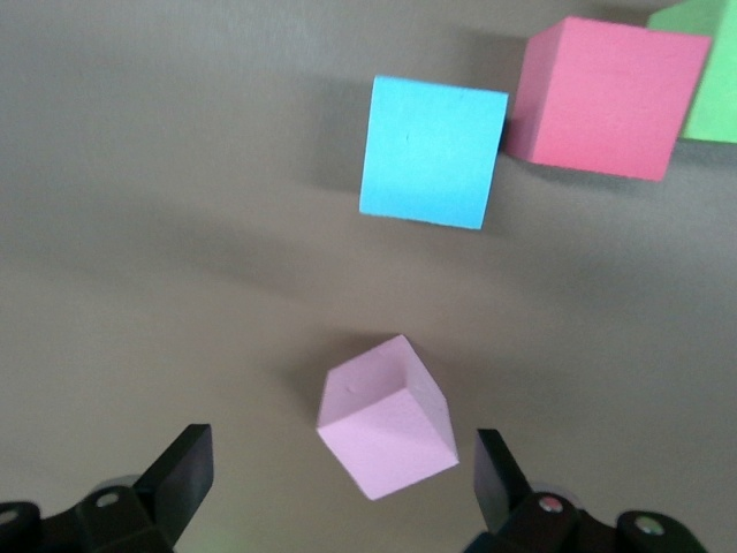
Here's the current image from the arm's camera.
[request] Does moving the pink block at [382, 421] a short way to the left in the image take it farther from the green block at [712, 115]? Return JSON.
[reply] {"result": "yes"}
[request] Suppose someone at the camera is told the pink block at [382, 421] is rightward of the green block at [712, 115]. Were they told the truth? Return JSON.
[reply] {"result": "no"}
